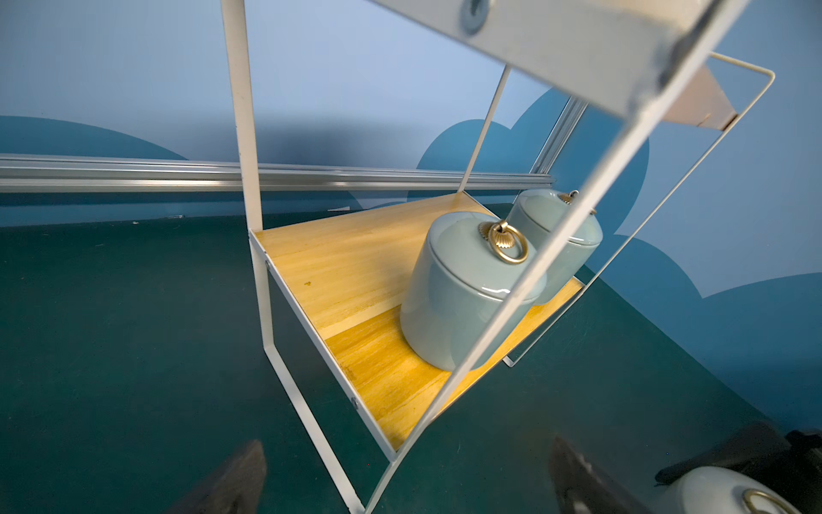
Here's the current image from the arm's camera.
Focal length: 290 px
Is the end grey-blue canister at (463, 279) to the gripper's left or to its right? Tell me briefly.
Looks like right.
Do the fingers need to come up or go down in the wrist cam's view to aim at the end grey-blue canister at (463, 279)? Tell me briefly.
It's up.
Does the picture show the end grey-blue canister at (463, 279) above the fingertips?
Yes.
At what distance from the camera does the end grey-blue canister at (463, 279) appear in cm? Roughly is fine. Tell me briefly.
Approximately 15 centimetres.
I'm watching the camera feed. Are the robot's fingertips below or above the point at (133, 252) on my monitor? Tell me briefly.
The robot's fingertips appear below the point at (133, 252) in the picture.
